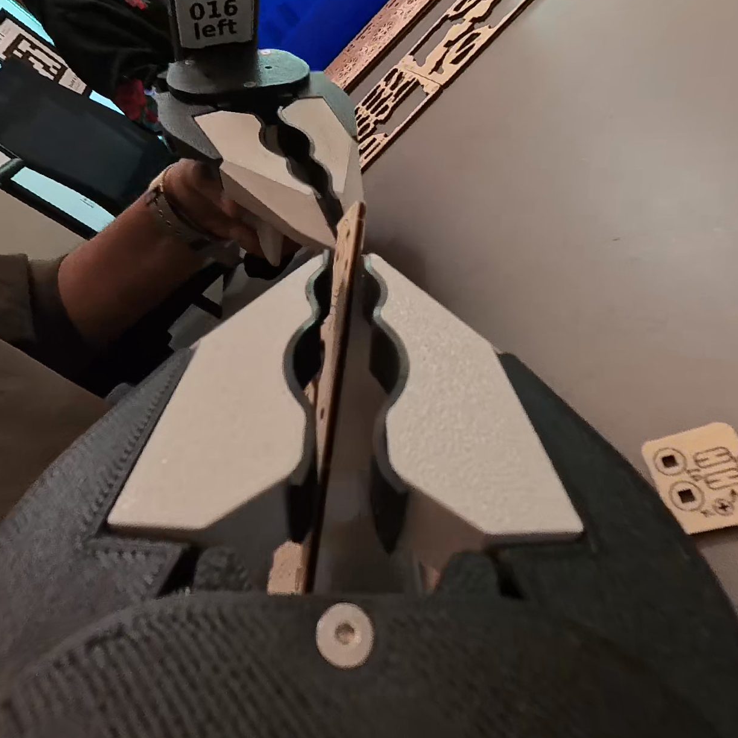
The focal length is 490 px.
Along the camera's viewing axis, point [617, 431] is 15.1 cm out.
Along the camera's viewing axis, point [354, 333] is 25.2 cm out.
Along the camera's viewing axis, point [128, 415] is 8.1 cm out.
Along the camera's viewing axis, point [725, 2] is 18.7 cm out.
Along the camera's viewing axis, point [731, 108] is 16.7 cm out.
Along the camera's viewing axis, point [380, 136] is 32.5 cm out.
